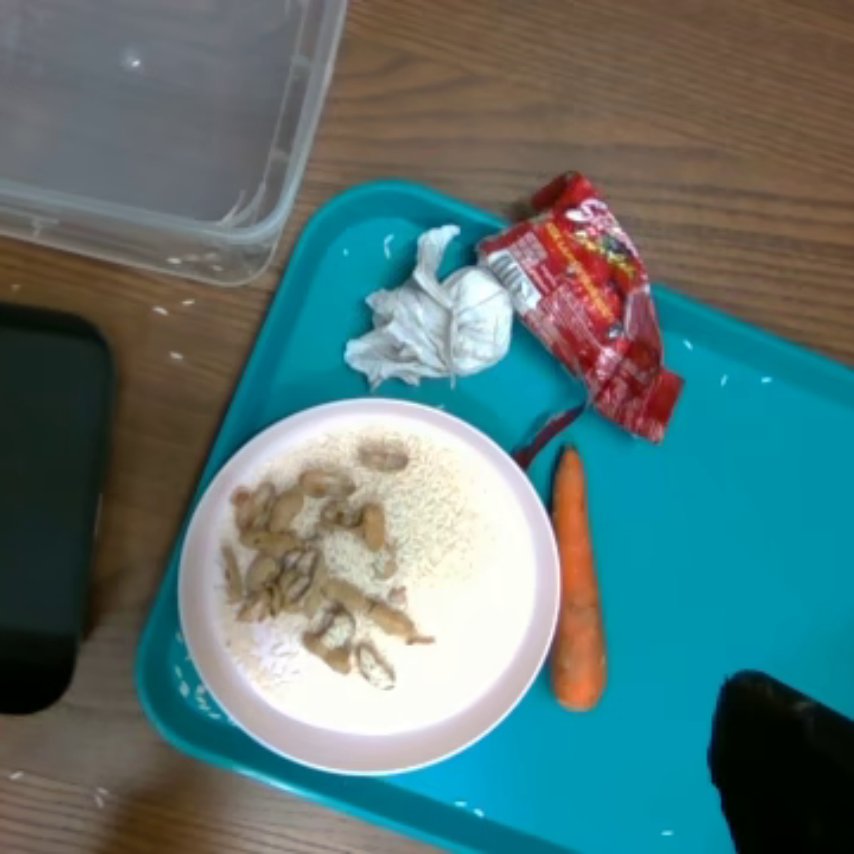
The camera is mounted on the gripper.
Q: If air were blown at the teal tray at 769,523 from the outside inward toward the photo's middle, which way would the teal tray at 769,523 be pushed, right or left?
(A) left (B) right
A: (A) left
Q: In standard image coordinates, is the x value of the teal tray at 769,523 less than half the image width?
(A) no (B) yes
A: (A) no
